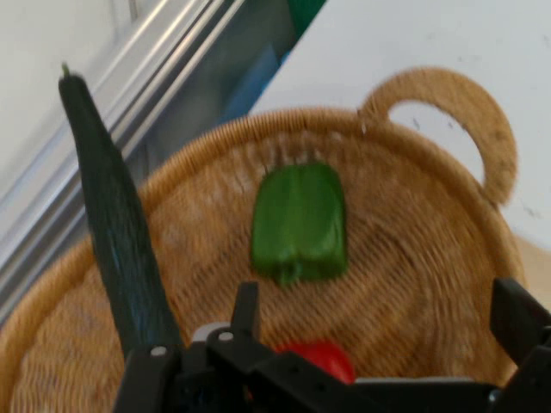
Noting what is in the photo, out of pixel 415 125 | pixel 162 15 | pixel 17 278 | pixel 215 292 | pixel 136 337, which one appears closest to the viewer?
pixel 136 337

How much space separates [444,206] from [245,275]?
0.153 meters

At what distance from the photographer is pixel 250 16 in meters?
0.714

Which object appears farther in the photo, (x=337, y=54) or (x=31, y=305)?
(x=337, y=54)

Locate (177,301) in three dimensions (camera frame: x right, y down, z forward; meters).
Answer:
(-0.075, 0.073, 0.399)

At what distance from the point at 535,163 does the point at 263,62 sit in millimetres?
513

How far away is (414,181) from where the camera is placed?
0.363 meters

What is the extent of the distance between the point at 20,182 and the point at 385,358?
38.5 centimetres

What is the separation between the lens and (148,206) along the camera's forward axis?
0.369m

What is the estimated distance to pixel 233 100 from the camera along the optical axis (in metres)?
0.826

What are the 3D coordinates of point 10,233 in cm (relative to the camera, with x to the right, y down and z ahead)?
(-25.0, 2.6, 49.7)

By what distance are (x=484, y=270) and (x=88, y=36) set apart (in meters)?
0.455

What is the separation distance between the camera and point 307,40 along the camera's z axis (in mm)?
502

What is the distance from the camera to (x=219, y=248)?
406 mm

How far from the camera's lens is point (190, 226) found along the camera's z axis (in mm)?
401

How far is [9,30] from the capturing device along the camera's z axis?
0.487 metres

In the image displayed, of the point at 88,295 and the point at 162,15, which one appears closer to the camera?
the point at 88,295

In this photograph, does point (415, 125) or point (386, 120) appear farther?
point (415, 125)

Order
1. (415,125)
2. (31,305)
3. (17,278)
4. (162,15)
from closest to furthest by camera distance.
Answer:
(31,305)
(415,125)
(17,278)
(162,15)

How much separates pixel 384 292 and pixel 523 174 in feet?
0.490

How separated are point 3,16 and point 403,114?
0.371m

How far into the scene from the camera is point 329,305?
378mm

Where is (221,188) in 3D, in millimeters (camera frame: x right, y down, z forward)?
(-42, -13, 398)
